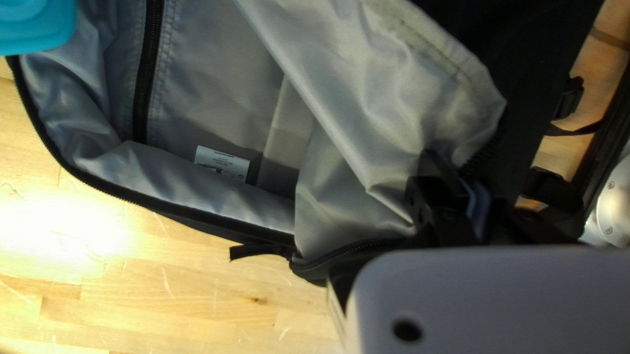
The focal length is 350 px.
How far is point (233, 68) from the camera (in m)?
0.271
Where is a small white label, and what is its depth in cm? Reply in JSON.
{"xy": [228, 165], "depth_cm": 28.7}
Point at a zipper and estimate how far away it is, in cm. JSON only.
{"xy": [145, 76], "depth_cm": 26.2}
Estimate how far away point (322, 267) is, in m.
0.201
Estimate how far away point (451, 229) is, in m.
0.108
